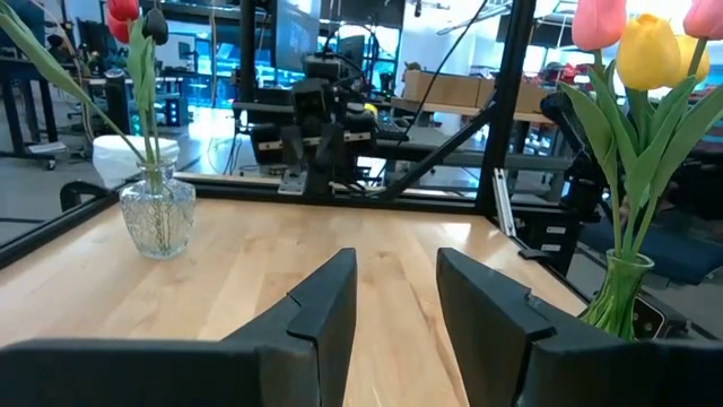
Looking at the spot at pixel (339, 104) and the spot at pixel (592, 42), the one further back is the spot at pixel (339, 104).
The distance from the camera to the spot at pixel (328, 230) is 64 centimeters.
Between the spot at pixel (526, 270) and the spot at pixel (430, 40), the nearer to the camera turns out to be the spot at pixel (526, 270).
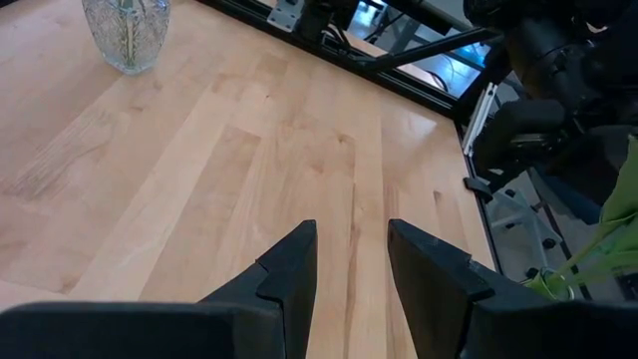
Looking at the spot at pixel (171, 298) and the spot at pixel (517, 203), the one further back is the spot at pixel (517, 203).
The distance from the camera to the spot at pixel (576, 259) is 24 centimeters.
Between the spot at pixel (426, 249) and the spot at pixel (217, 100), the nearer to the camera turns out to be the spot at pixel (426, 249).
